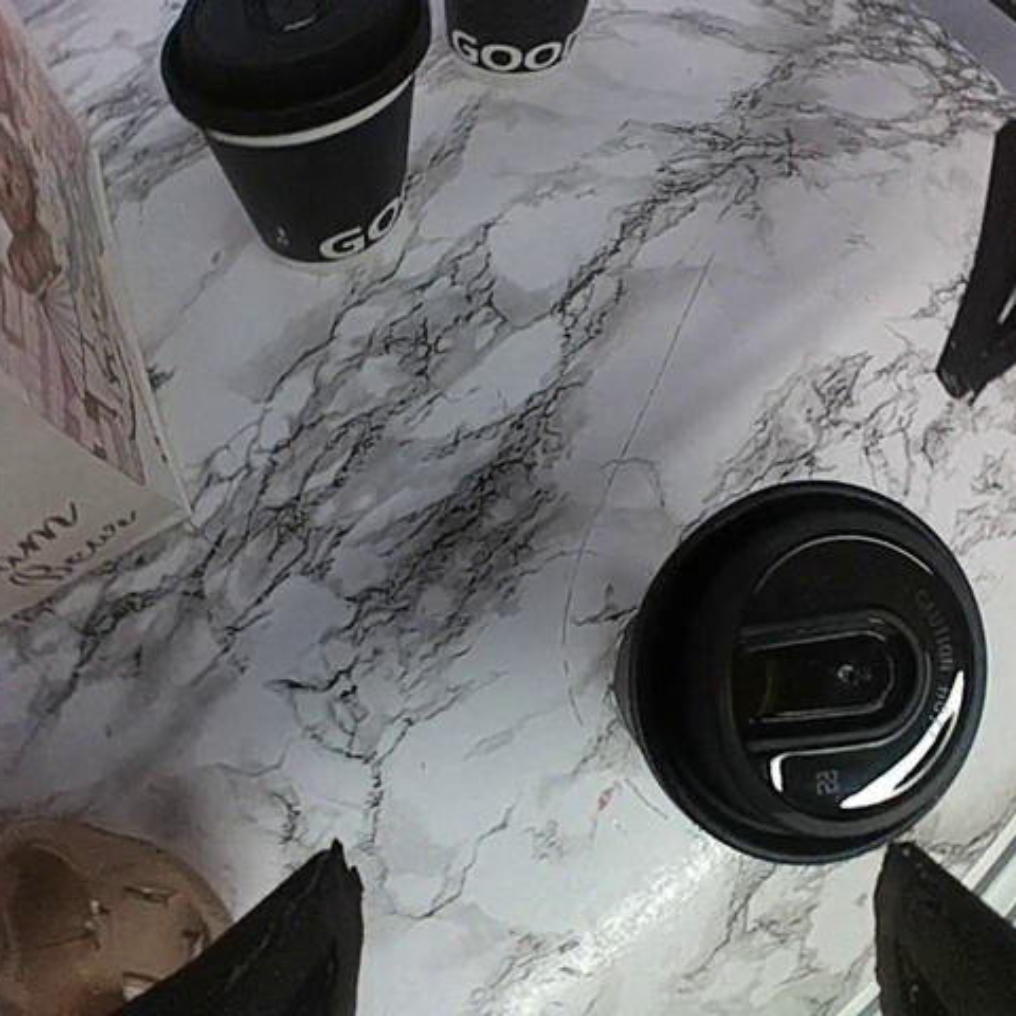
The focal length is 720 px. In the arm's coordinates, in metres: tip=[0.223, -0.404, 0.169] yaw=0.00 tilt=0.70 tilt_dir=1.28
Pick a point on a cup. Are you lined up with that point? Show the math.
Cup: at (515, 41)
Where the gripper would land, going straight down: (516, 774)
Offset right in the image ≈ -0.014 m
Offset up in the image ≈ 0.312 m
Image right, in the arm's axes = (cos(yaw), sin(yaw)) = (cos(0.00), sin(0.00)) = (1.000, 0.000)
Image up, in the arm's axes = (-sin(yaw), cos(yaw)) = (0.000, 1.000)
Move = offset right · image right + offset up · image up = -0.014 · (1.000, 0.000) + 0.312 · (0.000, 1.000) = (-0.014, 0.312) m
Goal = tip + move = (0.223, -0.404) + (-0.014, 0.312) = (0.209, -0.092) m
Length of the move = √((-0.014)² + 0.312²) = 0.312 m
Lined up (within 0.02 m)? 0.312 ≥ 0.02, so no
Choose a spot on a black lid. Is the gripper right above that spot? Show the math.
Black lid: at (261, 68)
Where the gripper would land, going straight down: (516, 774)
Offset right in the image ≈ -0.089 m
Offset up in the image ≈ 0.192 m
Image right, in the arm's axes = (cos(yaw), sin(yaw)) = (cos(0.00), sin(0.00)) = (1.000, 0.000)
Image up, in the arm's axes = (-sin(yaw), cos(yaw)) = (0.000, 1.000)
Move = offset right · image right + offset up · image up = -0.089 · (1.000, 0.000) + 0.192 · (0.000, 1.000) = (-0.089, 0.192) m
Goal = tip + move = (0.223, -0.404) + (-0.089, 0.192) = (0.134, -0.212) m
Length of the move = √((-0.089)² + 0.192²) = 0.212 m
Lined up (within 0.02 m)? 0.212 ≥ 0.02, so no
